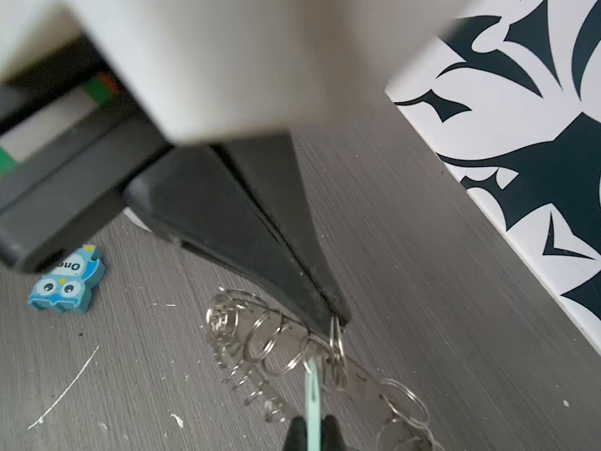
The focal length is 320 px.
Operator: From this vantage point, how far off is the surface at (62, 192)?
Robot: Its depth is about 0.067 meters.
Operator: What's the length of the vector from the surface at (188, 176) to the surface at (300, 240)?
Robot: Somewhere around 0.036 meters.
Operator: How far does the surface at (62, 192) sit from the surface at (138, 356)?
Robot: Straight line: 0.311 meters.
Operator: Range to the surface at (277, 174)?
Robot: 0.091 meters from the camera.
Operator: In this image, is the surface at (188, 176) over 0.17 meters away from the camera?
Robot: no
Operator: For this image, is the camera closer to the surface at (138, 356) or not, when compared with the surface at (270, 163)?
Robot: no
